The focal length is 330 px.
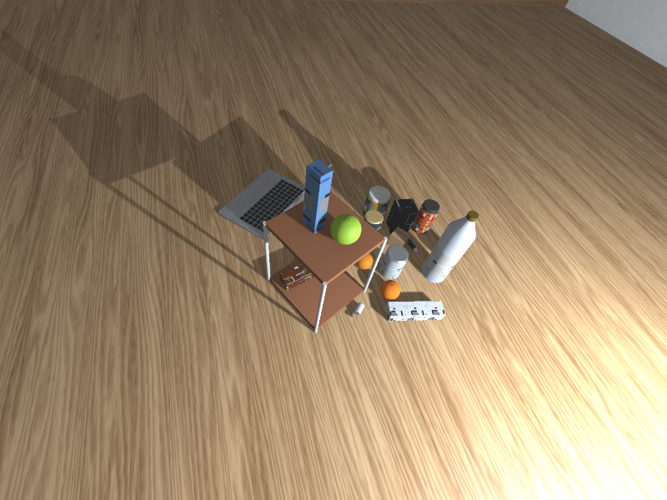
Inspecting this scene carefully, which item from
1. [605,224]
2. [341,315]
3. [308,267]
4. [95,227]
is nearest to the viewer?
[308,267]

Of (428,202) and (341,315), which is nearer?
(341,315)

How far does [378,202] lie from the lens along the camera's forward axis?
1198 millimetres

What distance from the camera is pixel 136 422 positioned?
808 millimetres

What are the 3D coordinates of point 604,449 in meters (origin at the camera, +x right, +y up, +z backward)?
(0.741, -0.547, -0.902)

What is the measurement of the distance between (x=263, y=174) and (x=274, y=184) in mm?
75

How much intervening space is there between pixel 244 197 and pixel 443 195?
835 millimetres

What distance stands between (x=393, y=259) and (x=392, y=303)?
141mm

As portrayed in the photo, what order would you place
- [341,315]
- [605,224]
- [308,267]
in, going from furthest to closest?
1. [605,224]
2. [341,315]
3. [308,267]

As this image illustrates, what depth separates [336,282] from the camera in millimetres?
1092

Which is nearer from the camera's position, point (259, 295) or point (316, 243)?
point (316, 243)

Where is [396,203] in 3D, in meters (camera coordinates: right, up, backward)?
(0.227, 0.167, -1.186)

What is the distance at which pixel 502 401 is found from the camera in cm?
94.5

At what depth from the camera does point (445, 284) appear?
1158mm

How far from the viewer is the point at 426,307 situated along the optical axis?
1.05m

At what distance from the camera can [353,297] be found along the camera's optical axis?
1.06m

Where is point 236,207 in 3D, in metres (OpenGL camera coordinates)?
(-0.363, 0.158, -1.231)

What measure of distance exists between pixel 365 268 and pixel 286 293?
0.28 m

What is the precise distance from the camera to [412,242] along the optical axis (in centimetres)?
122.8

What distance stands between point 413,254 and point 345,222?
20.15 inches

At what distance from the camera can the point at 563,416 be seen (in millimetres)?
941

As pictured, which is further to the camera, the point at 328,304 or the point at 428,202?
the point at 428,202

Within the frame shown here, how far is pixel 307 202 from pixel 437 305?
56.4 cm
